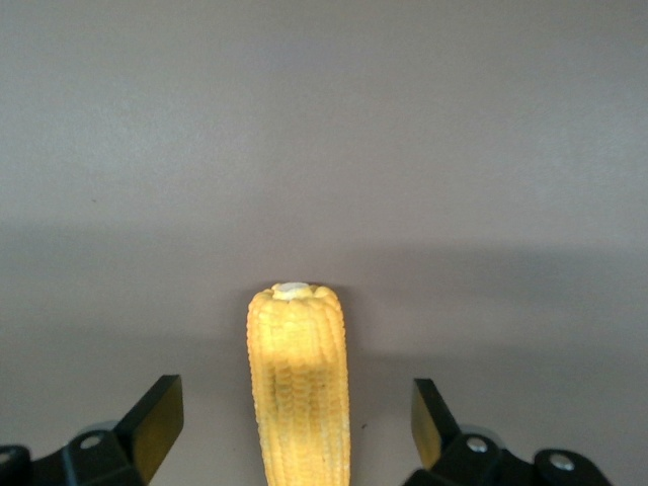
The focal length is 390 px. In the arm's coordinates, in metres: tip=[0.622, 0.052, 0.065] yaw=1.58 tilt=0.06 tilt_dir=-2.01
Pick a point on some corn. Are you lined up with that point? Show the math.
Corn: at (296, 321)
Where the gripper would land: (306, 363)
Offset right in the image ≈ -0.005 m
Offset up in the image ≈ 0.020 m
Image right, in the arm's axes = (cos(yaw), sin(yaw)) = (cos(1.58), sin(1.58)) = (-0.009, 1.000)
Image up, in the arm's axes = (-sin(yaw), cos(yaw)) = (-1.000, -0.009)
Move = offset right * image right + offset up * image up = -0.005 * (-0.009, 1.000) + 0.020 * (-1.000, -0.009) = (-0.020, -0.005) m
Goal = tip + move = (0.622, 0.052) + (-0.020, -0.005) = (0.602, 0.047) m
Length of the move = sqrt((-0.020)^2 + (-0.005)^2) = 0.021 m
Lined up (within 0.02 m)? 0.021 >= 0.02, so no
